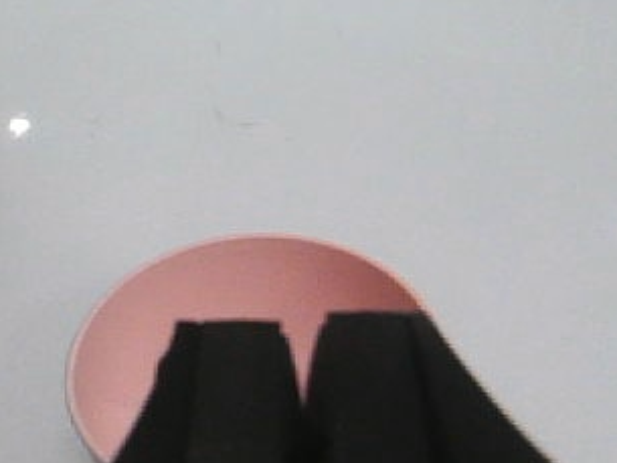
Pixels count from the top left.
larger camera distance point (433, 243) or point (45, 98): point (45, 98)
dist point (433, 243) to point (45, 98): 270mm
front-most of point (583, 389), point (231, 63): point (583, 389)
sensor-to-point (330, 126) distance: 596mm
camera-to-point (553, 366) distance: 443mm
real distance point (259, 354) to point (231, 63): 573mm
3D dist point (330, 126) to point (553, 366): 215mm
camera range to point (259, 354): 100mm
